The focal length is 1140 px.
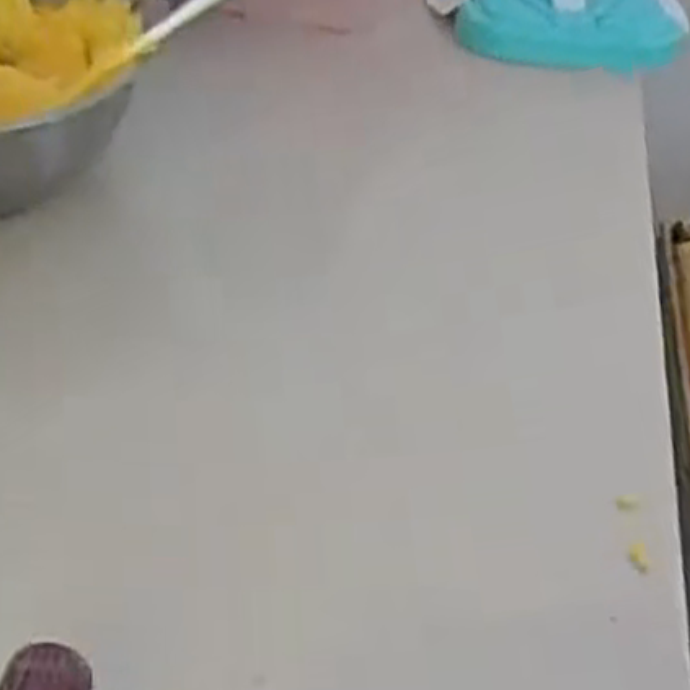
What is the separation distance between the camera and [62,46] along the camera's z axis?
671 mm

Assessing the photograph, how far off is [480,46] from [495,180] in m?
0.100

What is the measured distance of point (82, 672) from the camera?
37.3cm

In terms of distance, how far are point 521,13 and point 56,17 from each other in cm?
32.4

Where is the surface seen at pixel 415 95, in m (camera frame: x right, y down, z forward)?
(0.049, -0.176, 0.798)

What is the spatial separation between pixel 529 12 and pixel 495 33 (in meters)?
0.047

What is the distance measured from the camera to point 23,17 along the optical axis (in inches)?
25.94

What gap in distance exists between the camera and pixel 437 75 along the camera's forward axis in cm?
80.7

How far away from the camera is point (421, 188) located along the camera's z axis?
2.642ft

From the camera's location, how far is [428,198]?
0.807m

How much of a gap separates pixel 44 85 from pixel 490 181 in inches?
13.27

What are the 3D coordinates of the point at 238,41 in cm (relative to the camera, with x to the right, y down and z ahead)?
(-6.8, -19.5, 71.7)

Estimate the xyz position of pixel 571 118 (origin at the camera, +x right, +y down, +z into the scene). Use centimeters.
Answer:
(16.6, -16.8, 84.5)

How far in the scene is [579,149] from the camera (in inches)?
33.03

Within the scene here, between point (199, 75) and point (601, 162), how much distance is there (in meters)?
0.305

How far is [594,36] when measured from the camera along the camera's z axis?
80.0 cm

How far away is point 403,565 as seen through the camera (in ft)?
2.270

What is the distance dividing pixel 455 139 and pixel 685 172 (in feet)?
0.997
